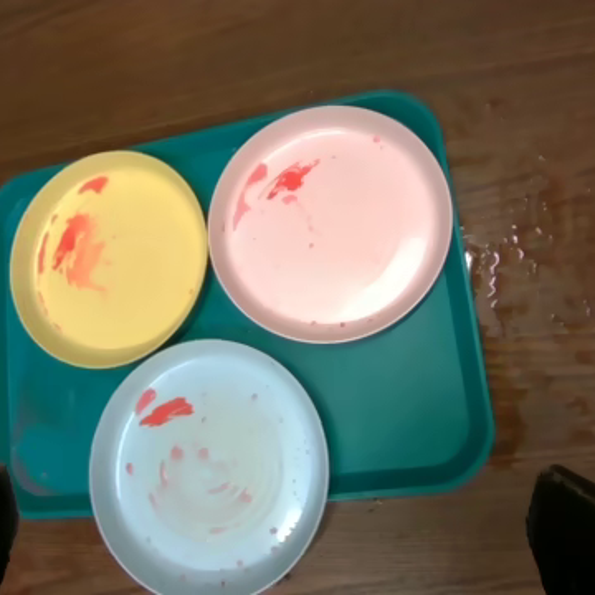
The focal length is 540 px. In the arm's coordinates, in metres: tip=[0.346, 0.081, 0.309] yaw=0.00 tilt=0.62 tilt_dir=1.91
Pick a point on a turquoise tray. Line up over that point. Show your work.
Turquoise tray: pixel (407, 405)
Where the gripper would land: (368, 404)
Offset right in the image ≈ 0.028 m
Offset up in the image ≈ 0.000 m
Image right, in the arm's axes = (cos(yaw), sin(yaw)) = (cos(0.00), sin(0.00)) = (1.000, 0.000)
Image up, in the arm's axes = (-sin(yaw), cos(yaw)) = (0.000, 1.000)
Move = offset right × image right + offset up × image up = 0.028 × (1.000, 0.000) + 0.000 × (0.000, 1.000) = (0.028, 0.000) m
Target = tip + move = (0.346, 0.081) + (0.028, 0.000) = (0.374, 0.081) m
Length of the move = √(0.028² + 0.000²) = 0.028 m
Lined up already (within 0.02 m)? 0.028 ≥ 0.02, so no
